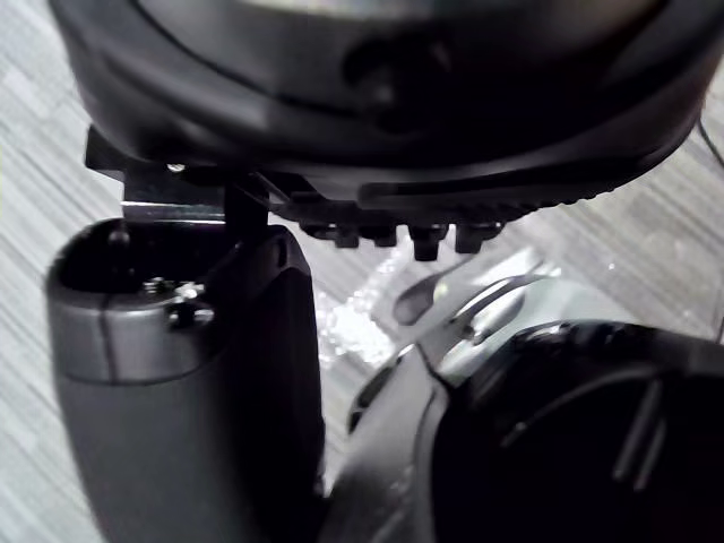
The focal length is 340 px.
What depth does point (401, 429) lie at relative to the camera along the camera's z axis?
0.11 meters

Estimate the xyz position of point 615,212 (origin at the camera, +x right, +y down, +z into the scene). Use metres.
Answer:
(0.450, -0.118, 0.624)

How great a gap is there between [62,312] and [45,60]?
0.89 meters

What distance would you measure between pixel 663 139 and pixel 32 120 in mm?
933

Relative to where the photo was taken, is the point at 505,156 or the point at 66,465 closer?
the point at 505,156

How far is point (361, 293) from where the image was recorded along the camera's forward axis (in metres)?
0.64

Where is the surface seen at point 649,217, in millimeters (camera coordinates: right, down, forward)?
(514, -109, 625)

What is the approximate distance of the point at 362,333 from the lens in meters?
0.65

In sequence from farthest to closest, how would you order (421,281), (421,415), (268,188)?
1. (421,281)
2. (421,415)
3. (268,188)

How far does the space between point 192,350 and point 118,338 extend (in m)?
0.01

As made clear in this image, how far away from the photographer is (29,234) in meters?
0.67

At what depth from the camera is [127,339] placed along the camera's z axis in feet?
0.17

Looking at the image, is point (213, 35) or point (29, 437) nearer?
point (213, 35)

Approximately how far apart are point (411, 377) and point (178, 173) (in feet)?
0.39

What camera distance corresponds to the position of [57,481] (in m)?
0.76

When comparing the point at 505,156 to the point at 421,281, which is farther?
the point at 421,281

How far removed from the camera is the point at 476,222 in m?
0.09

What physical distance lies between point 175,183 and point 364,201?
3.5 centimetres

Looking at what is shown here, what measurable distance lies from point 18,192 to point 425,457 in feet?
3.00

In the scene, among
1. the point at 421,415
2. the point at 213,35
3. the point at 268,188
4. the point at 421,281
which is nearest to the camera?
the point at 213,35

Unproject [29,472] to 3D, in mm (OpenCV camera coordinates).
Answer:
(-771, 444, 753)

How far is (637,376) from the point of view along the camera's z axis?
5.60 inches

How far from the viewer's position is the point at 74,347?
5.1 cm
